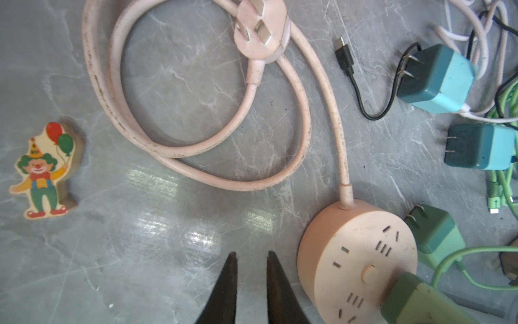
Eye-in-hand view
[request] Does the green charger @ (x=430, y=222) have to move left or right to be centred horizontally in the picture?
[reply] Left.
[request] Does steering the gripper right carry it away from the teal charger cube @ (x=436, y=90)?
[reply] No.
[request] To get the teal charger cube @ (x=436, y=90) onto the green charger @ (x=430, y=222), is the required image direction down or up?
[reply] Down.
